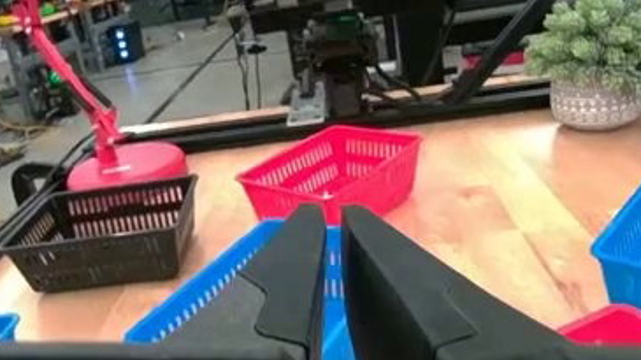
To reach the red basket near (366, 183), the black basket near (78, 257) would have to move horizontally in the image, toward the right.
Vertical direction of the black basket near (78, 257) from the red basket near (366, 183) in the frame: down
